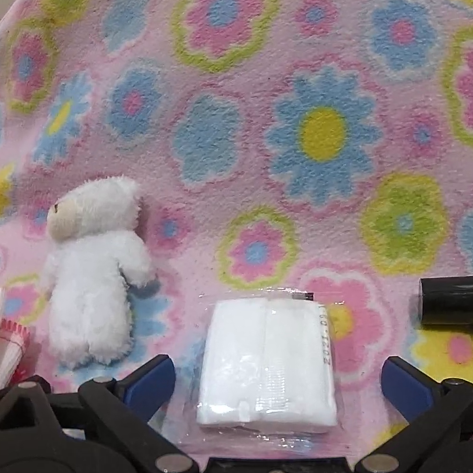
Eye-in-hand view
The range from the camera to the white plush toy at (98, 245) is 16.8 cm.
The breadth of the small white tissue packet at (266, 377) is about 4.6 cm.
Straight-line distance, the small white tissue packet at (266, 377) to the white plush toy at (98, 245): 11.5 cm.
